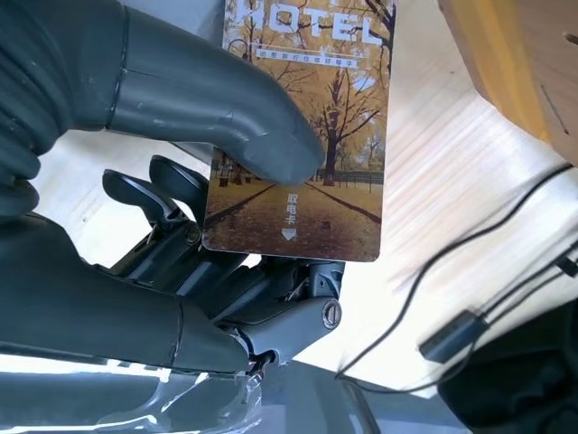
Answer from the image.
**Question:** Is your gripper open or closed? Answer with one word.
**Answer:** Closed

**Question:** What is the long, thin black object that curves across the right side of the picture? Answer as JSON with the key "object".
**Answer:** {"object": "cable"}

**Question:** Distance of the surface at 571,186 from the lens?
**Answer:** The camera is 0.32 m from the surface at 571,186.

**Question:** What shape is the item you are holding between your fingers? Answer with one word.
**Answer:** Rectangular

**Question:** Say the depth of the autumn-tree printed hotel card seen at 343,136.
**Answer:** It's 0.13 m away.

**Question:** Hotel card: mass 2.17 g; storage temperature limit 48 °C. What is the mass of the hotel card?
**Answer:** The hotel card has a mass of 2.17 g.

